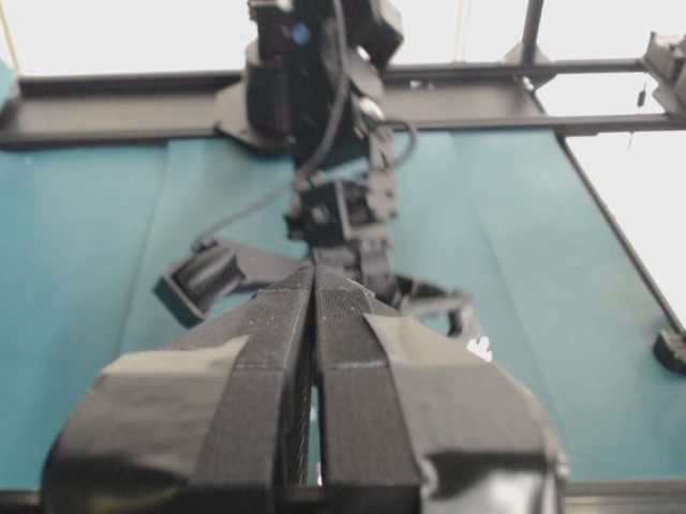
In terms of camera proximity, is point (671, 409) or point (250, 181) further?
point (250, 181)

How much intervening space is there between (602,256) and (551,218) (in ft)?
0.200

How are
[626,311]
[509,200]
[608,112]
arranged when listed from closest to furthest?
[626,311], [509,200], [608,112]

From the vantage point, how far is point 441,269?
1.786 feet

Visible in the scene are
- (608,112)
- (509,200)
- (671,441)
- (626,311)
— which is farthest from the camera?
(608,112)

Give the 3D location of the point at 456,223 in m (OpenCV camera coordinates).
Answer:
(0.109, -0.026, 0.596)

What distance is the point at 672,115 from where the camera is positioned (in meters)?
0.748

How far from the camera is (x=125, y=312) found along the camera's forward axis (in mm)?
513

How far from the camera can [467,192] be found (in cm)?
63.5

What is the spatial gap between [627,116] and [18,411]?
658 millimetres

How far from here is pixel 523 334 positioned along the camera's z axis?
1.588 ft

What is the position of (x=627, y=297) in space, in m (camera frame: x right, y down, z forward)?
(0.223, 0.034, 0.514)

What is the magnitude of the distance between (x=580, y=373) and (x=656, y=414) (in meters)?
0.052

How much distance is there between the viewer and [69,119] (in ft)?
2.523

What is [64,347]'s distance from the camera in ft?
1.588

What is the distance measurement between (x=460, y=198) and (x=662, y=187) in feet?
0.635

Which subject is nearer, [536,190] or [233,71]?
[536,190]

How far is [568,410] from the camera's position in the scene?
0.429 metres

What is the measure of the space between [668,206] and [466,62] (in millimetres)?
336

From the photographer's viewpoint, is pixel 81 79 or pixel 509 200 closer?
pixel 509 200

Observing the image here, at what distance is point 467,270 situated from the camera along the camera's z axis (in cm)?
54.4

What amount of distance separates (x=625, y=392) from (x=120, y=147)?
21.24 inches

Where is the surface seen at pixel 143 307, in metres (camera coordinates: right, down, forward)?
(-0.142, 0.042, 0.513)
